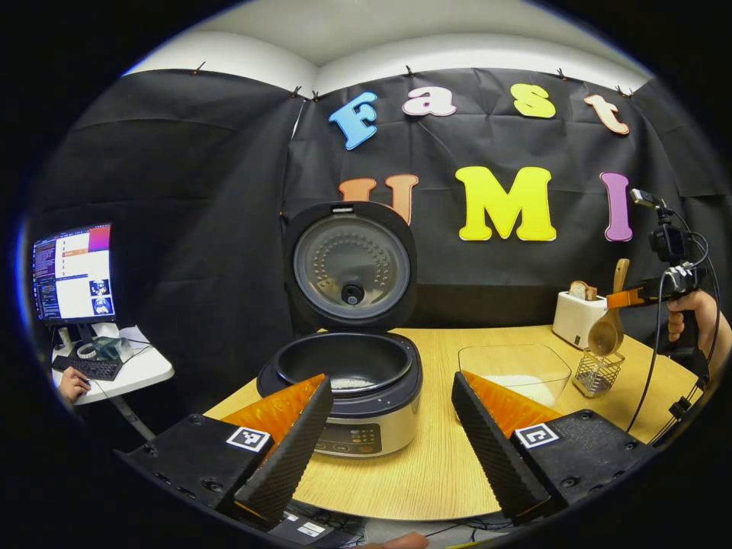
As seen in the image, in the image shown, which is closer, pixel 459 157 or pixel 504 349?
pixel 504 349

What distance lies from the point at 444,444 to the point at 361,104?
128.5 cm

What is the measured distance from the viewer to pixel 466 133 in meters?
0.669

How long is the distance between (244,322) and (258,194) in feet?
1.891

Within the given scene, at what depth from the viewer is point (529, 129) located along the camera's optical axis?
55.2cm

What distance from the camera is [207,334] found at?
2.420ft

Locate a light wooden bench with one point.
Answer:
[426, 465]

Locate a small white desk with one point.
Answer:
(138, 370)

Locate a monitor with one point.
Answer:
(73, 272)

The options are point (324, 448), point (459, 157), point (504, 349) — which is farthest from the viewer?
point (459, 157)

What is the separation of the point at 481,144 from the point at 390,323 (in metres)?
0.743

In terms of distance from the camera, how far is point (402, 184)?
2.643ft

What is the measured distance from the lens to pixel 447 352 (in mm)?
588

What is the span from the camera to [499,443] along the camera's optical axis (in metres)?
0.057

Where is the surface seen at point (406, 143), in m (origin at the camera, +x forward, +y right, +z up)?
(0.785, 0.136, 0.564)

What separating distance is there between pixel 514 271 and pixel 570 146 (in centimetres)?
56.8

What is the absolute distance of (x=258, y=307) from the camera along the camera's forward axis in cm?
89.5

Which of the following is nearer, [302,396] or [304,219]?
[302,396]

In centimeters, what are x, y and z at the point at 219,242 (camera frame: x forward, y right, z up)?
(76.8, -54.4, 13.4)

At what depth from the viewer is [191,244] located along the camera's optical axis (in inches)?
27.01
